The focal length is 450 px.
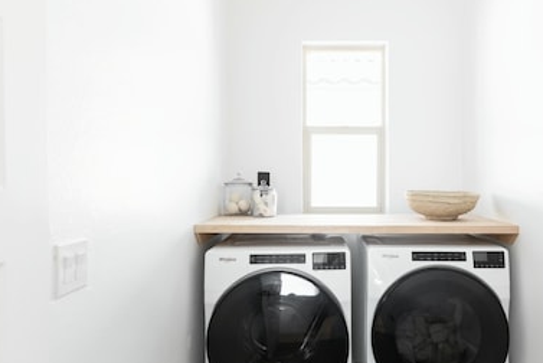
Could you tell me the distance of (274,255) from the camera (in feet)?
6.88

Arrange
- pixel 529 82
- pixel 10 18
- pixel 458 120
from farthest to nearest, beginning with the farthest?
pixel 458 120 → pixel 529 82 → pixel 10 18

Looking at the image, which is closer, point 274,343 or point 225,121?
point 274,343

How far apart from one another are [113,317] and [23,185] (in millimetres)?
756

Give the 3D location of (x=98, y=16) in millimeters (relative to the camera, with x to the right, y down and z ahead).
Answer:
(-443, -428, 1280)

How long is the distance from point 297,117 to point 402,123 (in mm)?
700

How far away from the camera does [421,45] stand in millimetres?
2959

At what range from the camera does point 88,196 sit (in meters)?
1.20

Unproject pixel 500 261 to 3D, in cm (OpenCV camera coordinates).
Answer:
(108, 38, 201)

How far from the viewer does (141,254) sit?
5.07 ft

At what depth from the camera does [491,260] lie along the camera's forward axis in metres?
2.02

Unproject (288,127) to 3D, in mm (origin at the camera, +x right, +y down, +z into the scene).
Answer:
(127, -355, 3047)

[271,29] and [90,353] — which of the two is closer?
[90,353]

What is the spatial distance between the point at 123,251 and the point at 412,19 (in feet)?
8.01

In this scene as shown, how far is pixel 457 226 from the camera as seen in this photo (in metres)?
2.07

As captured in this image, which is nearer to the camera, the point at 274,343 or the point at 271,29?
the point at 274,343

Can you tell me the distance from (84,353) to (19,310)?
0.56 meters

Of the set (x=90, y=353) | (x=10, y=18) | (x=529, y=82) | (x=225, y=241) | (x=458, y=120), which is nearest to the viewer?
(x=10, y=18)

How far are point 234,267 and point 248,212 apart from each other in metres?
0.65

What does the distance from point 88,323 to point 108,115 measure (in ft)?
1.81

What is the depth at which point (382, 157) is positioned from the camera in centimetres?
306

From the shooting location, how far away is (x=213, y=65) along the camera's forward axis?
2631 mm

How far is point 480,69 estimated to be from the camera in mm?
2590
